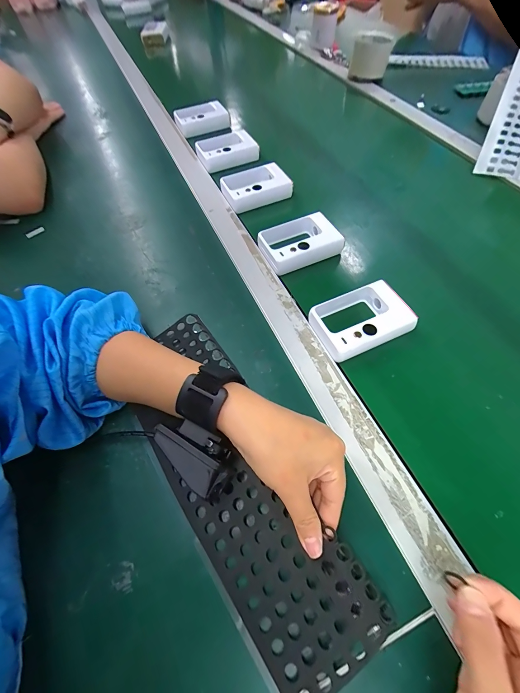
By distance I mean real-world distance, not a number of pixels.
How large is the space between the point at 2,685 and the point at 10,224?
462 millimetres

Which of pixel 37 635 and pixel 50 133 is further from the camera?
pixel 50 133

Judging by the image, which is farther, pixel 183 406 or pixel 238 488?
pixel 238 488

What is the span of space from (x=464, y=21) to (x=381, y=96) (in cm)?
45.3

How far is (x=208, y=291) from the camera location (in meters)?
0.354

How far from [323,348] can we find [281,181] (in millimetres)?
273

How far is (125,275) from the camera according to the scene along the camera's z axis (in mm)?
365

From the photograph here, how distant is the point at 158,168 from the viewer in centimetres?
69.7

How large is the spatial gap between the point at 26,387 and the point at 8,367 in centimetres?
2.1

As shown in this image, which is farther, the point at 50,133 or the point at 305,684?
the point at 50,133

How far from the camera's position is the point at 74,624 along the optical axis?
0.659 ft

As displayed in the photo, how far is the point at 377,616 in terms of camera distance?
18.9cm

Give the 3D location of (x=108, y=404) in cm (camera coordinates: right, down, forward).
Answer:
(-13.7, 5.2, 26.1)

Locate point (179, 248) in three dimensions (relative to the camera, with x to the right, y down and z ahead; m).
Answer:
(-0.109, -0.133, 0.391)

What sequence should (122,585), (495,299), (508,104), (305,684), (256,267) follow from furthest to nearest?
1. (495,299)
2. (508,104)
3. (256,267)
4. (122,585)
5. (305,684)

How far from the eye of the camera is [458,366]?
2.319ft

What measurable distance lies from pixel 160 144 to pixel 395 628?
84.6 cm

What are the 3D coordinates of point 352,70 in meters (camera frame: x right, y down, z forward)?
(0.193, -0.573, 0.601)

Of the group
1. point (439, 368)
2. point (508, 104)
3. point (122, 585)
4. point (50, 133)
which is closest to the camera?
point (122, 585)

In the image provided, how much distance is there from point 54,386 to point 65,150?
529mm

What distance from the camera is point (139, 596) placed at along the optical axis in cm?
21.1

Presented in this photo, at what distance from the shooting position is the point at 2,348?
0.183m

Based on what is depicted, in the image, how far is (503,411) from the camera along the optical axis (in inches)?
25.24
